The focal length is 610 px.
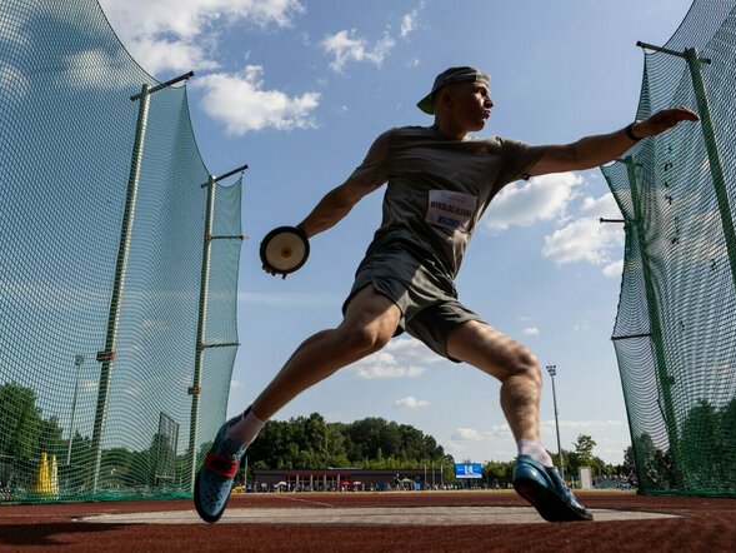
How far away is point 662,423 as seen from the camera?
8727 mm

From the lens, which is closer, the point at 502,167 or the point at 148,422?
the point at 502,167

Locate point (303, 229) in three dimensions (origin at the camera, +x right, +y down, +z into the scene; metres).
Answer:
(-0.32, -0.23, 3.03)

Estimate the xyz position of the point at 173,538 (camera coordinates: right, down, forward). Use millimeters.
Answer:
(-621, 835, 1958)

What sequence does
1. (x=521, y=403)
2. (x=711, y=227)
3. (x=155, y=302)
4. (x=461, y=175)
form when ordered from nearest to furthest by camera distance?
(x=521, y=403), (x=461, y=175), (x=711, y=227), (x=155, y=302)

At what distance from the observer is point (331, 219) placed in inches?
120

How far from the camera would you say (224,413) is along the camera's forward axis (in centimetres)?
1274

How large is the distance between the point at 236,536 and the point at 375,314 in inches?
35.2

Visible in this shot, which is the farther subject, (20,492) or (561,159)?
(20,492)

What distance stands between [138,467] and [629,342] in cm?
770

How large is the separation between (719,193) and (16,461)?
7.67 meters

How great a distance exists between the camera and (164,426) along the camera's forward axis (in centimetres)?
972

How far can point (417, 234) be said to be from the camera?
2.66 m

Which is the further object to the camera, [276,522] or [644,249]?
[644,249]

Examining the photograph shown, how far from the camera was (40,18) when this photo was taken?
5.96 m

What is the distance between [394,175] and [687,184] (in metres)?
5.72

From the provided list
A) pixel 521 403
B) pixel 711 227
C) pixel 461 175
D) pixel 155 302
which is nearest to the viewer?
pixel 521 403

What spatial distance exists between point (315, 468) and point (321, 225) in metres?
79.7

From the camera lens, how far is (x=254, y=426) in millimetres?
2493

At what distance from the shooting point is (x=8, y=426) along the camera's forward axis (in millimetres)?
5987

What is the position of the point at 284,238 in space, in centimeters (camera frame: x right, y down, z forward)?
(-39, -18, 282)

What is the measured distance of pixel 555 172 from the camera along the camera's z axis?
2.96 meters

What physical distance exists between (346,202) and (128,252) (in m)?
5.58
